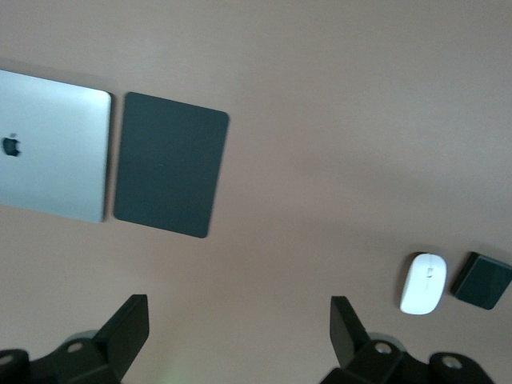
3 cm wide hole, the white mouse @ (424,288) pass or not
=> No
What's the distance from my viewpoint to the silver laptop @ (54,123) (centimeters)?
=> Approximately 47.0 cm
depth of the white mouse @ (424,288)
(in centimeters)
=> Approximately 50.0 cm
